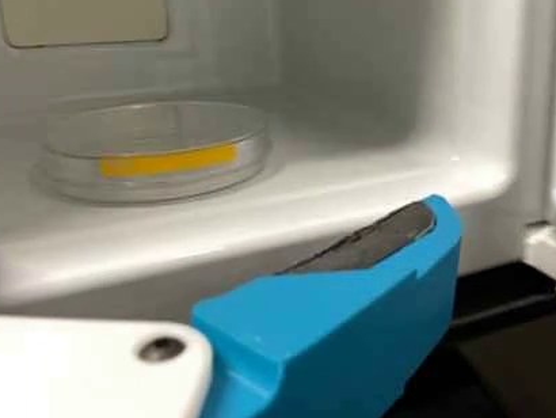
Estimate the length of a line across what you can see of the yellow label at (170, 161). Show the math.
Actual span ≈ 4.7 cm
Edge pixels: (100, 169), (235, 155)
Span in the image = √((235 − 100)² + (169 − 155)²) = 136 px
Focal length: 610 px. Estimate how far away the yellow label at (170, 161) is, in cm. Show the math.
Depth = focal length × actual span ÷ span in the image = 610 × 4.7 ÷ 136 = 21.1 cm
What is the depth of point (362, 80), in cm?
33.1
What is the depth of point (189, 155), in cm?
22.0
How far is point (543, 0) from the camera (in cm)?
21.4
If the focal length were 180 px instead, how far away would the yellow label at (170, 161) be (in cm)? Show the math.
Depth = focal length × actual span ÷ span in the image = 180 × 4.7 ÷ 136 = 6.2 cm
